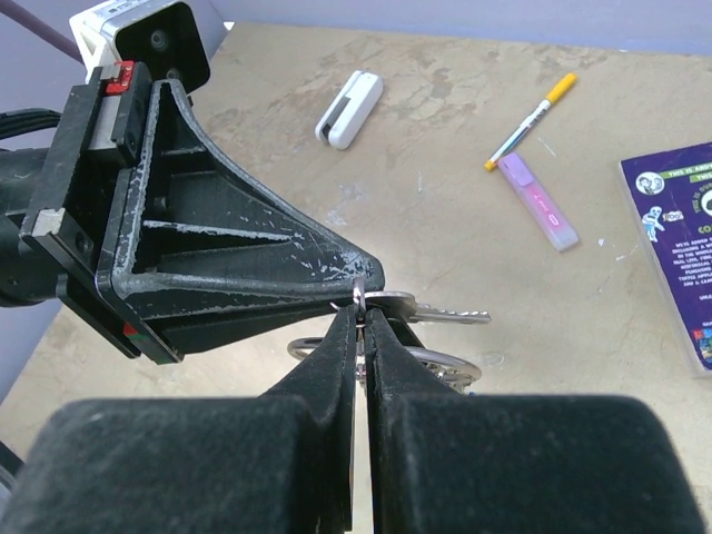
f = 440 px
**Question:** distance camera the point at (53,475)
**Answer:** About 31 mm.

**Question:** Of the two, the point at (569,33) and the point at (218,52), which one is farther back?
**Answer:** The point at (218,52).

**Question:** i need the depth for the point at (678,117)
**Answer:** About 427 mm.

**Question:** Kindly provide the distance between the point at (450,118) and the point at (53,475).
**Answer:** About 535 mm.

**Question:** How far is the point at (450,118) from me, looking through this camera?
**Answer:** About 513 mm.

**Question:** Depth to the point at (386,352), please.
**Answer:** About 102 mm.

